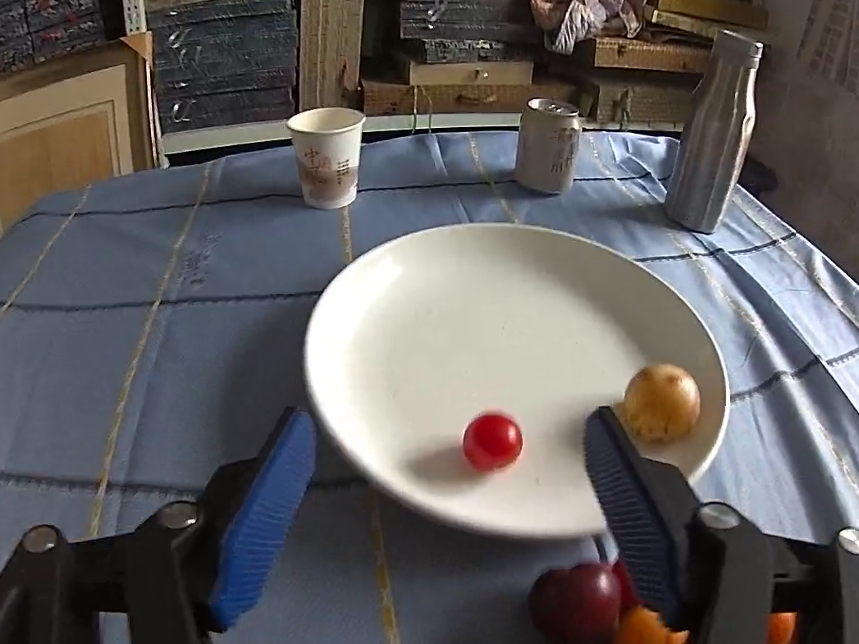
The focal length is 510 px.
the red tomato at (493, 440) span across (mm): 30
